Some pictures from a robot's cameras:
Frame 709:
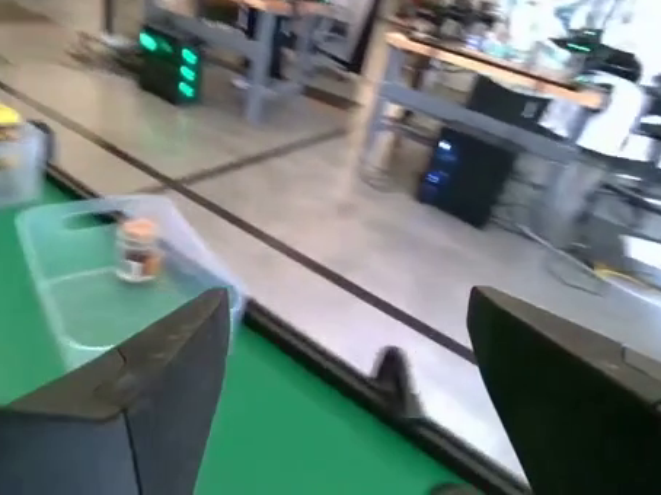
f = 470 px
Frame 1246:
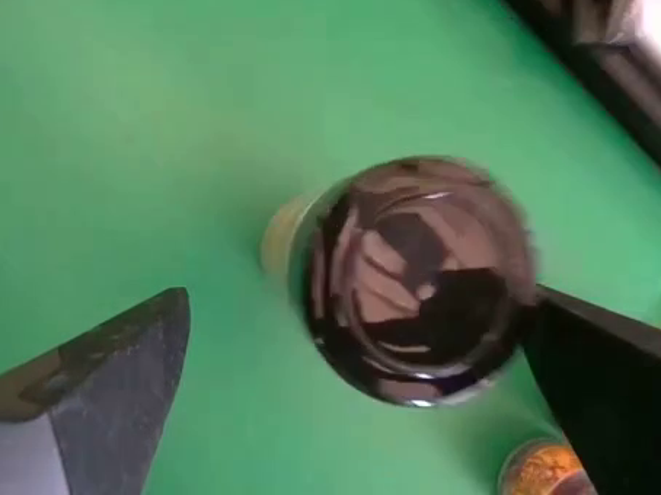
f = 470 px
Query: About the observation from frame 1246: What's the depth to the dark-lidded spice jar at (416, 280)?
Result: That's 0.083 m.
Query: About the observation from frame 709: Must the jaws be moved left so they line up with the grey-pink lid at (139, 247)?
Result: Yep.
